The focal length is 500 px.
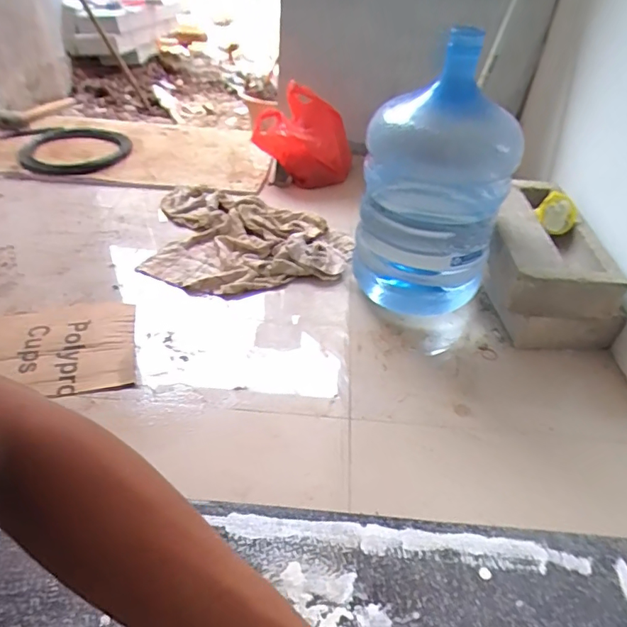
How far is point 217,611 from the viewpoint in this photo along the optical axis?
0.943 feet

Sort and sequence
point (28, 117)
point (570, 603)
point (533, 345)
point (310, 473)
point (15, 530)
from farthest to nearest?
point (28, 117)
point (533, 345)
point (310, 473)
point (570, 603)
point (15, 530)

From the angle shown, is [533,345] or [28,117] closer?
[533,345]

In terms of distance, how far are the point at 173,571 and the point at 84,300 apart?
0.78m

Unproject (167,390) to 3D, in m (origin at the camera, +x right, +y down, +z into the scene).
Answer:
(-0.239, 0.126, 0.821)

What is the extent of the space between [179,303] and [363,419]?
16.94 inches

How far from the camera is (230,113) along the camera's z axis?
1994mm

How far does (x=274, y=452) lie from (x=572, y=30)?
116.6 cm

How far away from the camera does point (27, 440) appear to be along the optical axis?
0.27m

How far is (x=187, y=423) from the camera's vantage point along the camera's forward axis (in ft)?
2.51

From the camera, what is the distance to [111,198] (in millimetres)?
1269

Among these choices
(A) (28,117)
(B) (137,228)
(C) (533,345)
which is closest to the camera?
(C) (533,345)

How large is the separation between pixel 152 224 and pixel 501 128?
0.76m

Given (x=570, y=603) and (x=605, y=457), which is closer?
(x=570, y=603)

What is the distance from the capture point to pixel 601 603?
1.954 ft

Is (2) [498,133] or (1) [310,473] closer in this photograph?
(1) [310,473]

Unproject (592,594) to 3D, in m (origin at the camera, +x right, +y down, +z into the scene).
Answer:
(0.334, 0.336, 0.601)

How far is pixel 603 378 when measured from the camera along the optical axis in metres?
0.89

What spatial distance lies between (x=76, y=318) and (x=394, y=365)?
0.57 metres

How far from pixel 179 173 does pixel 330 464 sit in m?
0.97

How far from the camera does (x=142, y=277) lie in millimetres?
1018

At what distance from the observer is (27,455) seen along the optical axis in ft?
0.89

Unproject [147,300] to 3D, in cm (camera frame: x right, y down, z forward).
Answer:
(-32.2, -2.5, 97.6)
